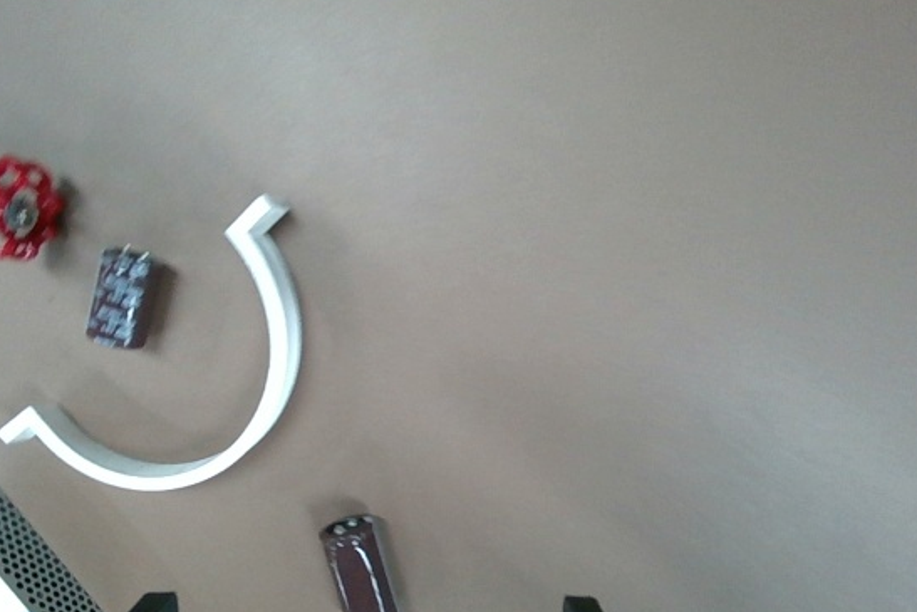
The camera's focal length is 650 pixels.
Which way, right or left in the image, would the white curved clip be shoved if the red-handled valve were pushed straight into it?
[1] right
[2] left
1
In the image, which direction should the red-handled valve be nudged to increase its distance from the white curved clip, right or left?
[1] right
[2] left
2
If y coordinates were measured upward from the bottom edge of the photo, which of the dark capacitor or the white curved clip would have the larger y?
[1] the white curved clip
[2] the dark capacitor
1
